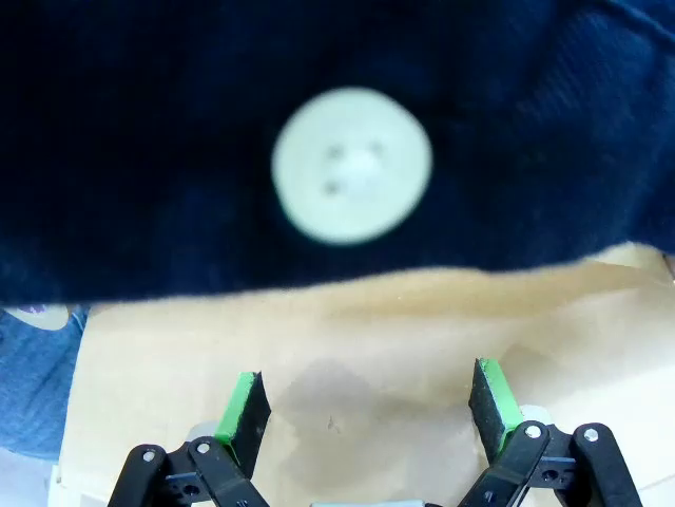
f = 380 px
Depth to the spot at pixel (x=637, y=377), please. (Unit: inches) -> The depth is 5.3 inches.
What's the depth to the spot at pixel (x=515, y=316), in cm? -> Somewhere near 17.1 centimeters.
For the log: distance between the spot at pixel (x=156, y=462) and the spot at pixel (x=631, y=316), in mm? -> About 211 millimeters, straight-line.
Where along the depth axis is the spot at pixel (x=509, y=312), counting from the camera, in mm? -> It's roughly 173 millimeters from the lens.
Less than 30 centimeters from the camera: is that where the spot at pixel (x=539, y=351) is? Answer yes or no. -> Yes.
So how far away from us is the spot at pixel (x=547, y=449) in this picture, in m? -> Depth: 0.081 meters.
